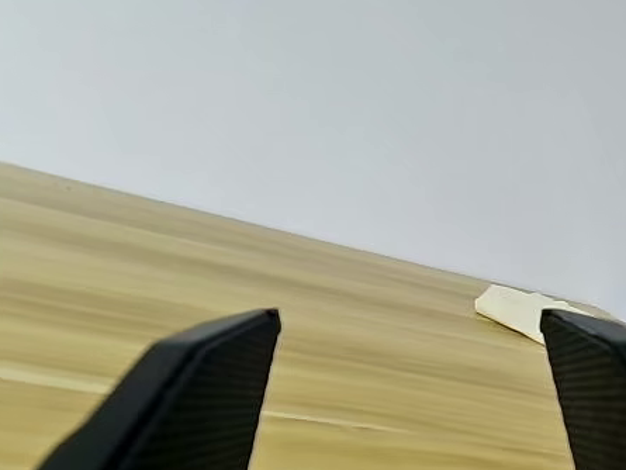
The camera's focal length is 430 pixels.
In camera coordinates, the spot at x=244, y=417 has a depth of 8.4 cm.
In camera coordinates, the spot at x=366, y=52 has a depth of 60.0 cm.
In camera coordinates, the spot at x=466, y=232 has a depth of 65.1 cm.
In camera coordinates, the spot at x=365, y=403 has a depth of 25.9 cm.
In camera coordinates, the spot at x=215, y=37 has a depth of 60.1 cm.
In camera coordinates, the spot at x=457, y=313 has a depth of 52.1 cm.
